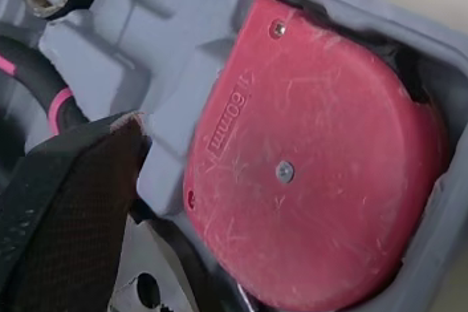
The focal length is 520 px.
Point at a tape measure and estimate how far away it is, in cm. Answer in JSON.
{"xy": [312, 152], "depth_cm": 10.3}
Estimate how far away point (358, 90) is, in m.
0.098
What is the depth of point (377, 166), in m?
0.093
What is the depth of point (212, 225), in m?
0.116
